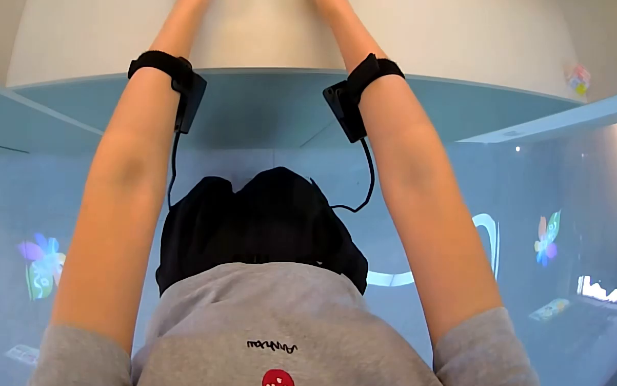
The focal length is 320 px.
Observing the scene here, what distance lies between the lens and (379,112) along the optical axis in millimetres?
281

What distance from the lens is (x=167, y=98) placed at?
255mm

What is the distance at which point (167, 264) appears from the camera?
1.342ft

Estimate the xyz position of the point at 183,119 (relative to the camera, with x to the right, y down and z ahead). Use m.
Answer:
(-0.135, -0.079, 0.317)

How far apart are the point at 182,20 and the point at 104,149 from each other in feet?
0.54

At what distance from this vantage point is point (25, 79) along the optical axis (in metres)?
0.30

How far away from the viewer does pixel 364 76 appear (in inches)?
11.29

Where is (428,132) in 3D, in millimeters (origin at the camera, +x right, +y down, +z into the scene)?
(105, -49, 257)

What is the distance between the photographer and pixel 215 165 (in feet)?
3.78

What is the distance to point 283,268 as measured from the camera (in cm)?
34.4

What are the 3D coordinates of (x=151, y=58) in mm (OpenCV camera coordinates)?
(-145, -126, 250)

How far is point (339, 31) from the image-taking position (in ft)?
1.05

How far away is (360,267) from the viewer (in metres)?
0.45
